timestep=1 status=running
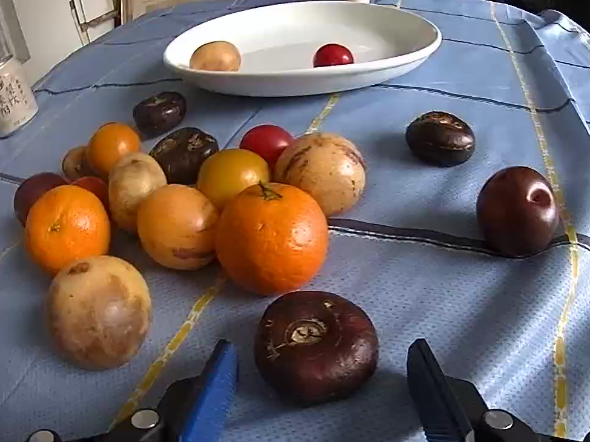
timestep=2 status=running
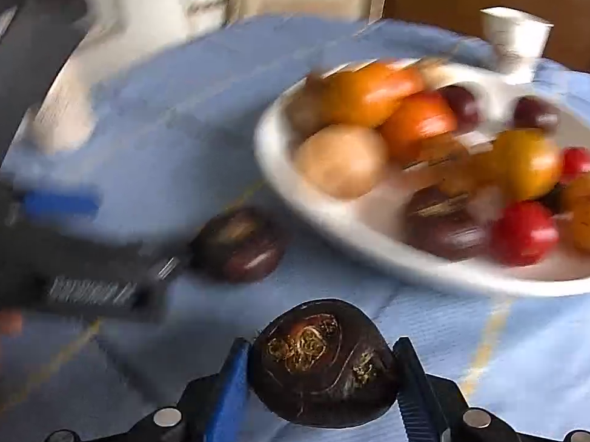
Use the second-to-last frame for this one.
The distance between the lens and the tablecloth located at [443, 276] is 156 millimetres.
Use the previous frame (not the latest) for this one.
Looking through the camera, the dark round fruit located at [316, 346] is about 116 millimetres away.
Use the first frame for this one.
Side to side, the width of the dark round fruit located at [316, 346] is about 40 millimetres.
